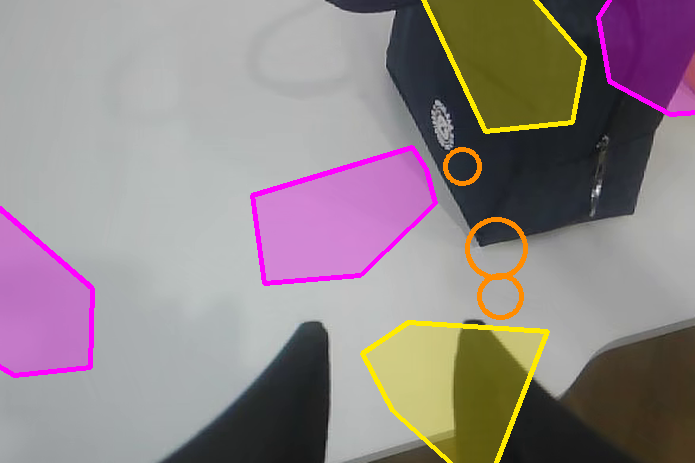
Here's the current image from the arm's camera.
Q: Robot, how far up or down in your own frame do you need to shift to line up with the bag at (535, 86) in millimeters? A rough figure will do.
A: up 23
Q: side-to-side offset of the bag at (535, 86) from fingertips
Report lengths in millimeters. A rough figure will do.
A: right 77
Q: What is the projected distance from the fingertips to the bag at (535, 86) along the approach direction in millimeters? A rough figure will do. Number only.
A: 206
